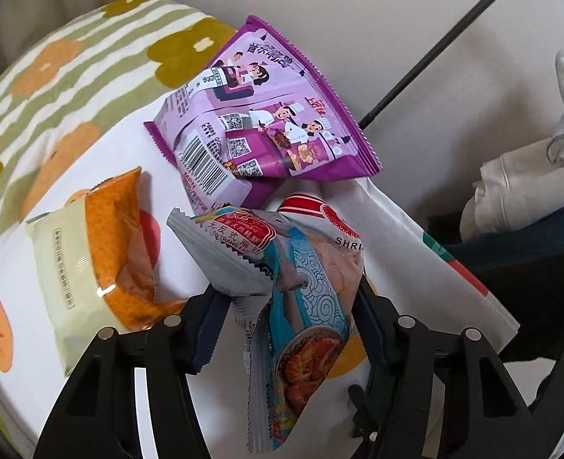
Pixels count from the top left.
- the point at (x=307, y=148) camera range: 114 millimetres
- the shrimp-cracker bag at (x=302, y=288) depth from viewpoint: 79 millimetres
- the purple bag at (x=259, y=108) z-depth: 115 millimetres
